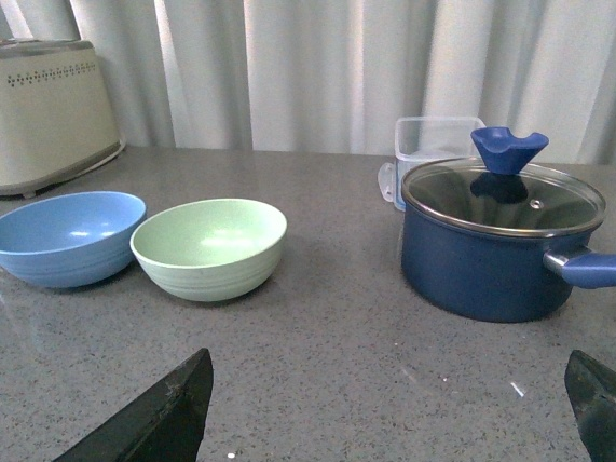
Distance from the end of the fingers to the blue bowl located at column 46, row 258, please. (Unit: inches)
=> 13.8 in
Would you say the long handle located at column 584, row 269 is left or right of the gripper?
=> right
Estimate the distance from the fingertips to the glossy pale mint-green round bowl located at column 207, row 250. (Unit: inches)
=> 14.5 in
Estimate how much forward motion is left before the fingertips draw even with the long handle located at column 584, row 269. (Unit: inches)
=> 6.8 in
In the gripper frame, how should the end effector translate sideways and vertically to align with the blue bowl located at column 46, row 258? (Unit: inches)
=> 9.9 in left; 3.9 in down
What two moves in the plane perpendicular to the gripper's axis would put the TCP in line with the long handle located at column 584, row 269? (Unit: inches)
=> 6.0 in right; 3.0 in down
